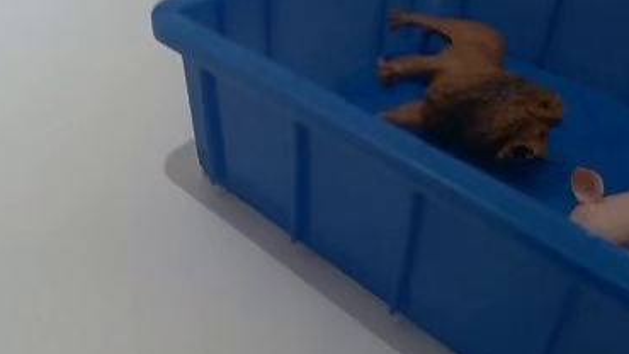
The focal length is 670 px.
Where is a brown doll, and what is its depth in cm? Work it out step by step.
Position in the image: (480, 111)
Edges: (397, 58), (560, 122)
Span in the image = sqrt((560 - 397)^2 + (122 - 58)^2) = 175 px
True span ≈ 6.8 cm
Depth = focal length * true span / span in the image = 670 * 6.8 / 175 = 26.0 cm
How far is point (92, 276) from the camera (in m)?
0.24
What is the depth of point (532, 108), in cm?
24.3
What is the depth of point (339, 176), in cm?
20.4
